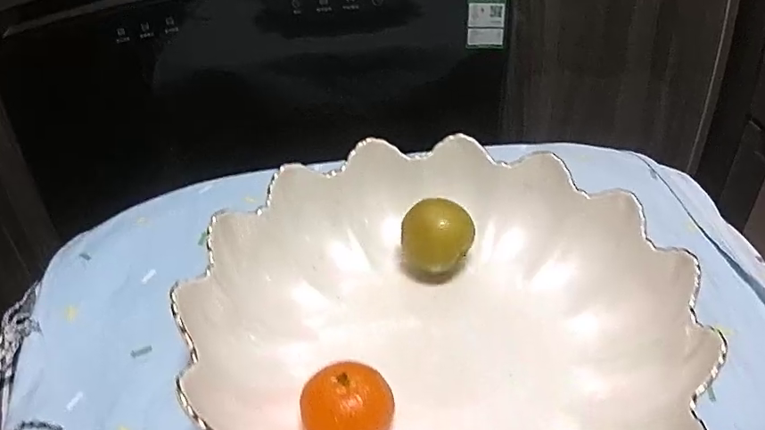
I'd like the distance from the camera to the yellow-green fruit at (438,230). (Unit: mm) That's 326 mm.
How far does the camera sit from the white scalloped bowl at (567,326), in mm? That's 313 mm.
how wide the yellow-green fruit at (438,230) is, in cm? Probably around 4.6 cm.
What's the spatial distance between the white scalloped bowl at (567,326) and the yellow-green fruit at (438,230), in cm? Roughly 10.0 cm.
